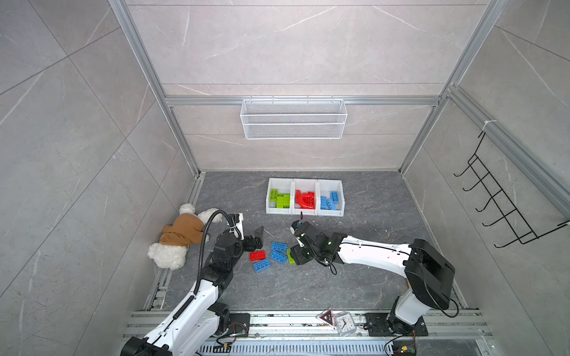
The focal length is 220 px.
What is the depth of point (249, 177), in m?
1.203
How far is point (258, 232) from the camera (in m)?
0.745
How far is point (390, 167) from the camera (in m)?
1.274
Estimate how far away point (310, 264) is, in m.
0.893
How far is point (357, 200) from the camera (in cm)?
110.8
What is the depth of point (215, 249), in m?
0.612
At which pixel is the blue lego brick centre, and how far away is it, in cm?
(276, 256), 89.2 cm
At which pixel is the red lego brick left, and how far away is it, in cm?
(254, 255), 89.3 cm
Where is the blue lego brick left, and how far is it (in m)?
(259, 266), 0.872 m
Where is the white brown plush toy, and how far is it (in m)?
(183, 233), 0.887 m
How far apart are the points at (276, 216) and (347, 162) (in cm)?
52.1
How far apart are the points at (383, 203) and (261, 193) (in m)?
0.623
